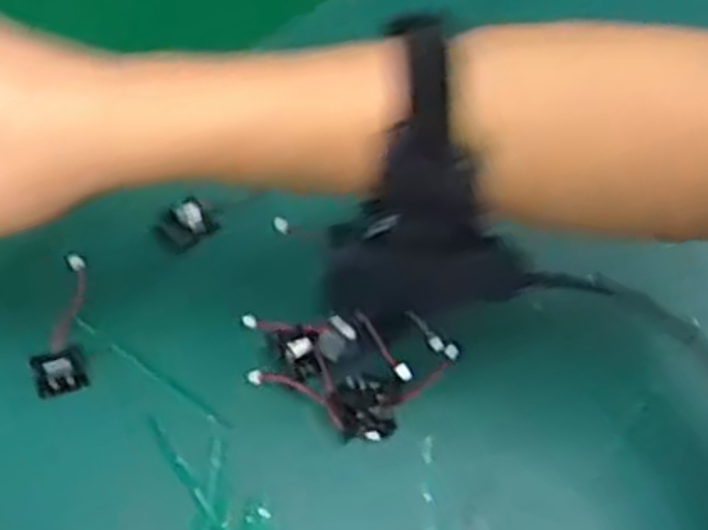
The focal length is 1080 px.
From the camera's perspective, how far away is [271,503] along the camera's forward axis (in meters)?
0.439

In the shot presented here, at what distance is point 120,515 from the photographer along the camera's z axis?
1.431 feet

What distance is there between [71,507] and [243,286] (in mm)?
118

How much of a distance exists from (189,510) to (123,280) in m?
0.108

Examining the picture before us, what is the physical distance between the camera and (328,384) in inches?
18.05

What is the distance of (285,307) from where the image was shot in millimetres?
478

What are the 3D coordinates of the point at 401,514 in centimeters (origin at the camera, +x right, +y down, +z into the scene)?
(1.8, 9.8, 44.1)

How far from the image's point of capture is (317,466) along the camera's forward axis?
0.447m

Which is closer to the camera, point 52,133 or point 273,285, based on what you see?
point 52,133

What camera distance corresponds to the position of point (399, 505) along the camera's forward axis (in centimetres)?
44.2

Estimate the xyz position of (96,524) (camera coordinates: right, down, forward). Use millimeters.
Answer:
(-103, 103, 436)

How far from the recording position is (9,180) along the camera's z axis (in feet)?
1.140

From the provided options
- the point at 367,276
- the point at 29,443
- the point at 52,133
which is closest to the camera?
the point at 52,133

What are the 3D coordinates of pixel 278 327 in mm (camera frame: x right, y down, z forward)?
(-34, 27, 474)

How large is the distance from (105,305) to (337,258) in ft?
0.416

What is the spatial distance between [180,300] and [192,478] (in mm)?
81

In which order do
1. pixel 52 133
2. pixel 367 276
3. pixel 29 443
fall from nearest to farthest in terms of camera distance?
pixel 52 133 < pixel 367 276 < pixel 29 443

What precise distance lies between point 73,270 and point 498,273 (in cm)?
19.1

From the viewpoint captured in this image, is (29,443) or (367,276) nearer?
(367,276)

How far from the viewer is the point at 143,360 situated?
467 millimetres

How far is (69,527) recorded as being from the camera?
0.434 metres

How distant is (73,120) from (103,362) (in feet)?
0.504
